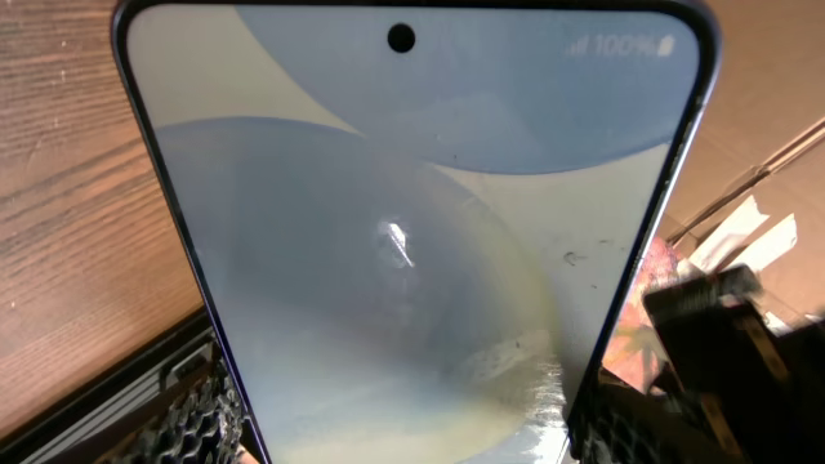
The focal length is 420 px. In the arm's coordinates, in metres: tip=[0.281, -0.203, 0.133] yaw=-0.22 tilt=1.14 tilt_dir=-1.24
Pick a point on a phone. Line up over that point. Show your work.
Phone: at (417, 152)
Where the gripper would land: (409, 380)
Gap right in the picture ≈ 0.028 m
Gap up in the picture ≈ 0.044 m
Picture right, in the arm's axes = (cos(yaw), sin(yaw)) = (cos(-0.22), sin(-0.22)) = (0.976, -0.218)
Picture up, in the arm's axes = (-sin(yaw), cos(yaw)) = (0.218, 0.976)
Move = gap right × picture right + gap up × picture up = 0.028 × (0.976, -0.218) + 0.044 × (0.218, 0.976) = (0.037, 0.037) m
New position = tip + move = (0.281, -0.203) + (0.037, 0.037) = (0.318, -0.166) m
Distance to move = √(0.037² + 0.037²) = 0.052 m
Already lined up (within 0.02 m)? 0.052 ≥ 0.02, so no
